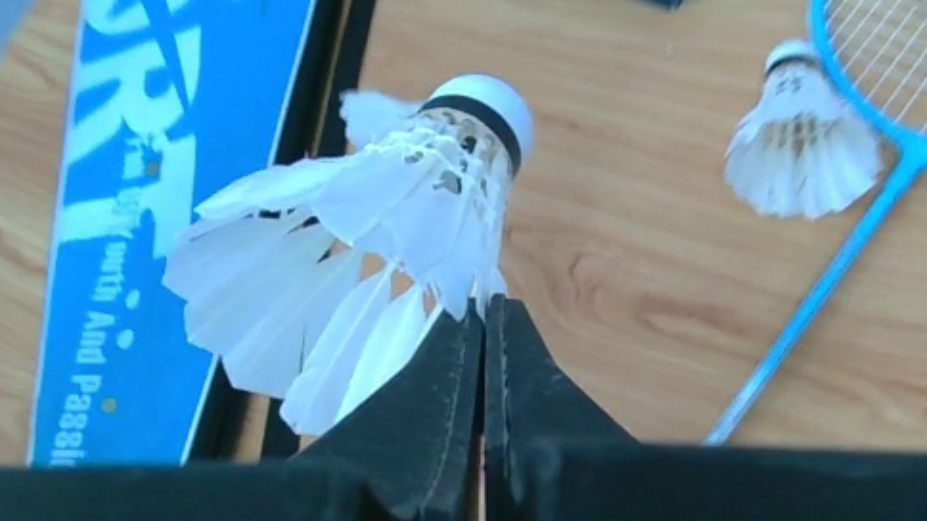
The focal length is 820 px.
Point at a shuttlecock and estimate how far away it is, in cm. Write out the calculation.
Position in the image: (326, 232)
Opposite edges: (216, 353), (529, 113)
Size in pixels = sqrt((529 - 216)^2 + (353 - 113)^2) = 394 px
Real size: about 7.9 cm
Depth = focal length * real size / size in pixels = 820 * 7.9 / 394 = 16.4 cm
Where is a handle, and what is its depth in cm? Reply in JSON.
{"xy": [906, 169], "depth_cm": 36.4}
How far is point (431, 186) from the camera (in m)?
0.144
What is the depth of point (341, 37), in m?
0.511
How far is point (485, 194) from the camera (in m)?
0.150
